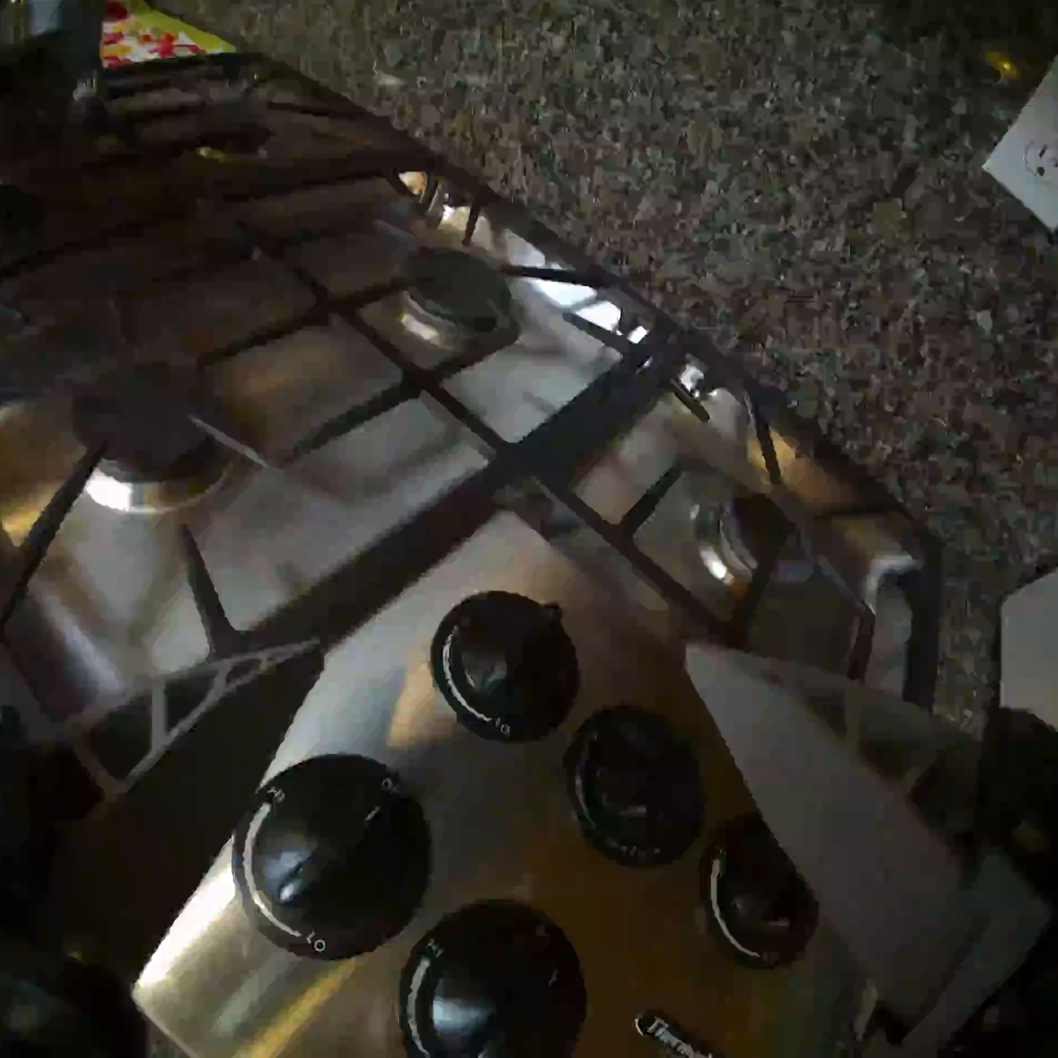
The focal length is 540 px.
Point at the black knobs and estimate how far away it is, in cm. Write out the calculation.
Position in the image: (336, 853)
Endpoints: (237, 892), (427, 822)
Size in pixels = √((427 - 237)² + (892 - 822)²) = 202 px
Real size ≈ 6.9 cm
Depth = focal length × real size / size in pixels = 540 × 6.9 / 202 = 18.4 cm
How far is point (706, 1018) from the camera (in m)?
0.172
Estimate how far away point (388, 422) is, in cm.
31.7
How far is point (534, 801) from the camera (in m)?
0.207
